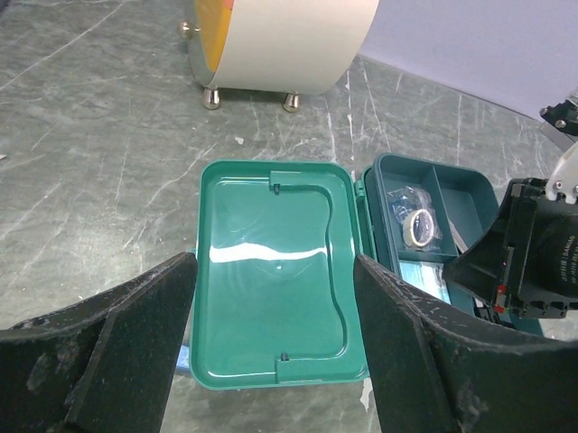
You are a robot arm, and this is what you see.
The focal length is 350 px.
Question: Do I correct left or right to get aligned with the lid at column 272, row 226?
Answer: My answer: left.

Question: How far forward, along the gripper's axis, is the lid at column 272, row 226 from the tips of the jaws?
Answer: Approximately 145 mm.

